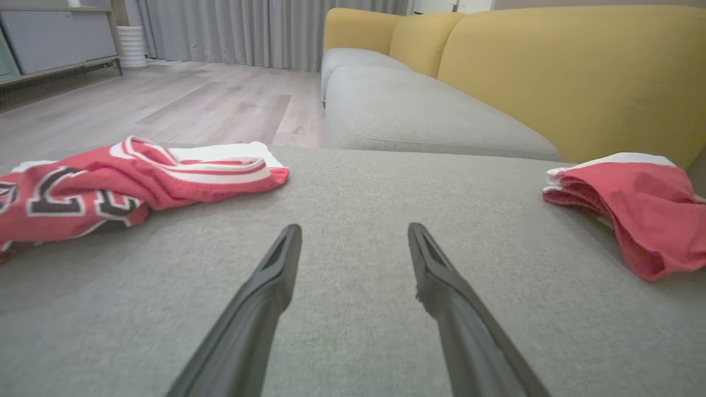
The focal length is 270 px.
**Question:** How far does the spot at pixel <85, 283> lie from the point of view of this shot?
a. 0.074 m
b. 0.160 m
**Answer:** b

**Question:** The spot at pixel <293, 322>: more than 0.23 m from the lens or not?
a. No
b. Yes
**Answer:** a

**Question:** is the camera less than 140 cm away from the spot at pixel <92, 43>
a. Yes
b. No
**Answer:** b

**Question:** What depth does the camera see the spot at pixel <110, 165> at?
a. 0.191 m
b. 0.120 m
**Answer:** a

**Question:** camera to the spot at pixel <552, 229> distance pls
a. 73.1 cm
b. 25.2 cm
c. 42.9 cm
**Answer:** b

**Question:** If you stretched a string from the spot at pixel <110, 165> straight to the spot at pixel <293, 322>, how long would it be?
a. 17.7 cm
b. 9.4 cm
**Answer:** a

